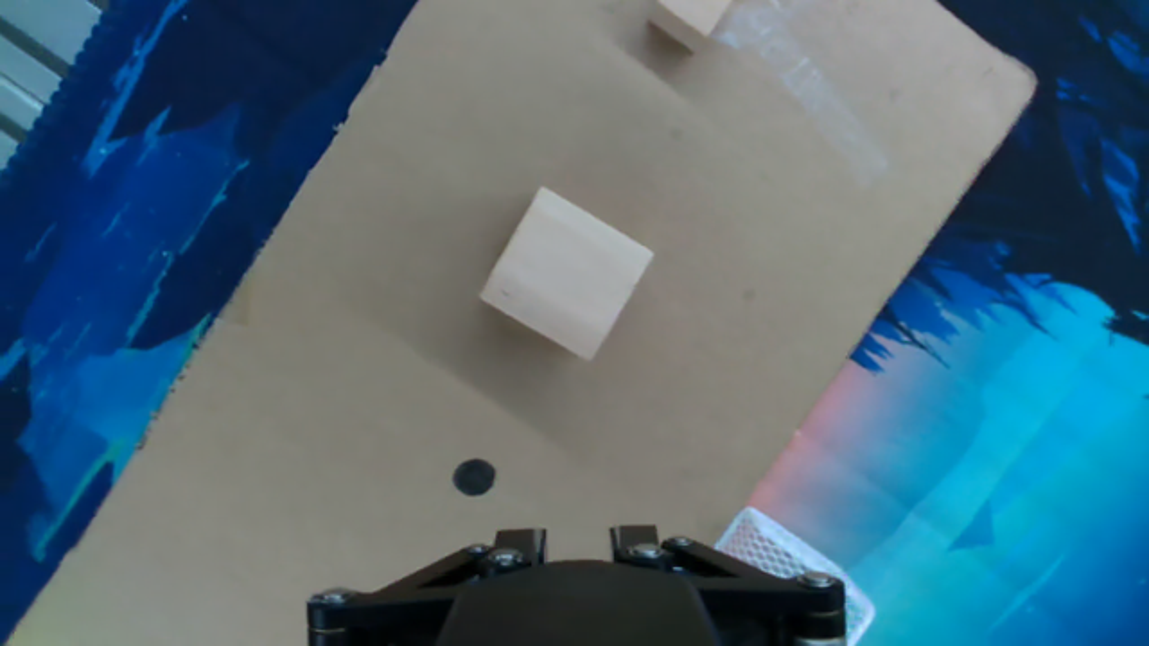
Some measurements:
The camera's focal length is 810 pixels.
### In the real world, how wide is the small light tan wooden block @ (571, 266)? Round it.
approx. 6 centimeters

